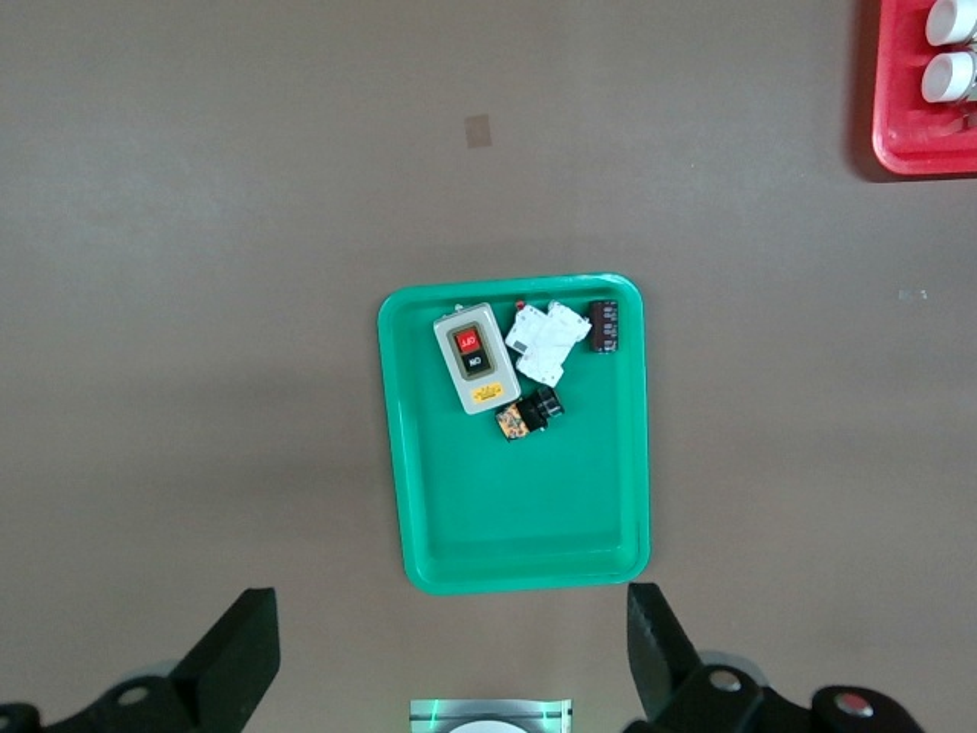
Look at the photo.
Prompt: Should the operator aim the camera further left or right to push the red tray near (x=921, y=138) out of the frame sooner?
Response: left

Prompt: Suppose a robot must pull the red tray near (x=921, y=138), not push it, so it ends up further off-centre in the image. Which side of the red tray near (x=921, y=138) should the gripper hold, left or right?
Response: right

